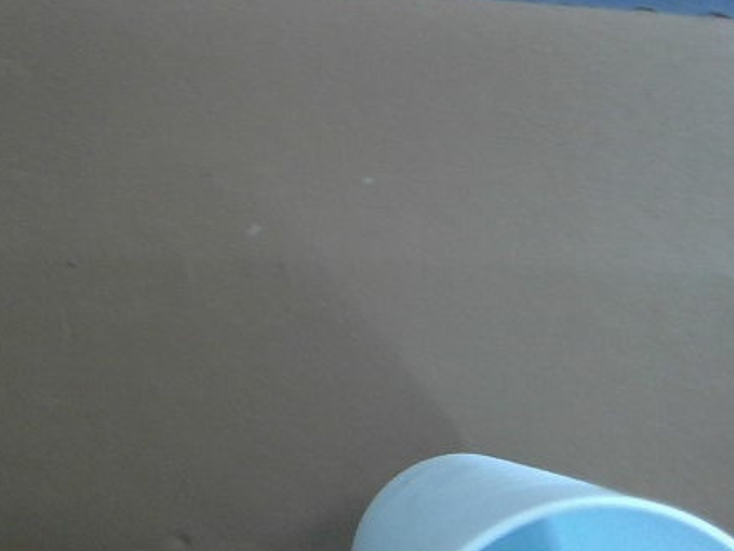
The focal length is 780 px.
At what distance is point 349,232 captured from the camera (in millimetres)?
211

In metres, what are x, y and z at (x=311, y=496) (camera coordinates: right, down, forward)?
(-0.015, 0.060, 0.213)

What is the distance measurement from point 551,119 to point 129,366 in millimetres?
134

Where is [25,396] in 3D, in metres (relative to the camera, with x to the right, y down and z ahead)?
(-0.088, 0.032, 0.198)

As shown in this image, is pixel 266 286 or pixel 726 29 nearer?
pixel 266 286

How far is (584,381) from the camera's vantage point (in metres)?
0.226

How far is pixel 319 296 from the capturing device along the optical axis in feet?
0.691

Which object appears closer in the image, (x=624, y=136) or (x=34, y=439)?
(x=34, y=439)

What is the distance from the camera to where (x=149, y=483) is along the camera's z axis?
0.205m

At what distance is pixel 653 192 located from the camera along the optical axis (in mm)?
227

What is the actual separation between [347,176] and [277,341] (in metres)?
0.049

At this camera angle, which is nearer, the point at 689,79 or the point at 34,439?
the point at 34,439

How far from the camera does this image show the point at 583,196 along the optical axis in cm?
22.3

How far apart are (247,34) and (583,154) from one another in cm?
9.9

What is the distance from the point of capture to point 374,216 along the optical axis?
21.3 centimetres

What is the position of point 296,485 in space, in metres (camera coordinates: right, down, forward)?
(-0.019, 0.056, 0.212)

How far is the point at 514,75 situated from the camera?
218mm

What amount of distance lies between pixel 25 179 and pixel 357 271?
0.298 feet

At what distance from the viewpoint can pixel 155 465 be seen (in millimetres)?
205

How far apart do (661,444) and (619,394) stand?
1.9 centimetres

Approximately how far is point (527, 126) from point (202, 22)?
0.094 metres
